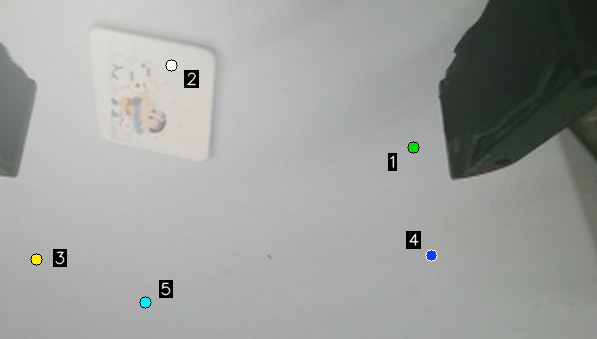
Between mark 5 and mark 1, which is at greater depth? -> Mark 5
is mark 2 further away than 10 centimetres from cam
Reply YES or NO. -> YES
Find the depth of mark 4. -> 22.2 centimetres
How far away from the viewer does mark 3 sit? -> 27.2 centimetres
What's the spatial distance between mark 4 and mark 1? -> 6.4 centimetres
